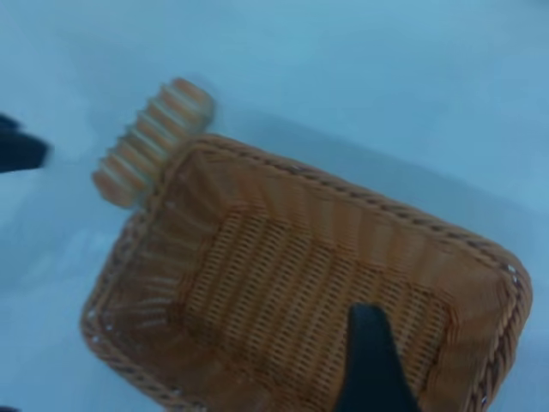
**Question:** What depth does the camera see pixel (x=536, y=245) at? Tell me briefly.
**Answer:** About 425 millimeters from the camera.

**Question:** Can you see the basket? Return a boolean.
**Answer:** true

